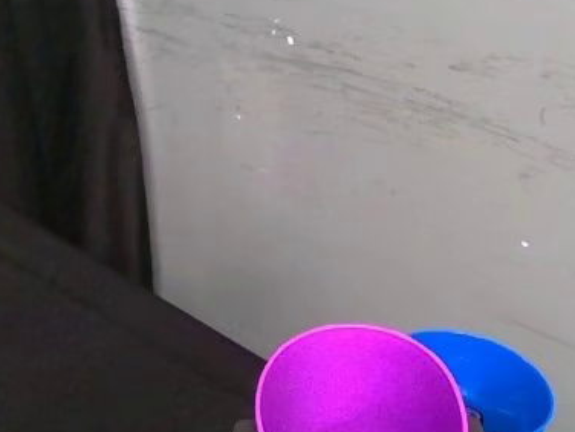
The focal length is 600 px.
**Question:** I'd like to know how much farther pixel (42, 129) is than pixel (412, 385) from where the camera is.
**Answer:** about 26.0 in

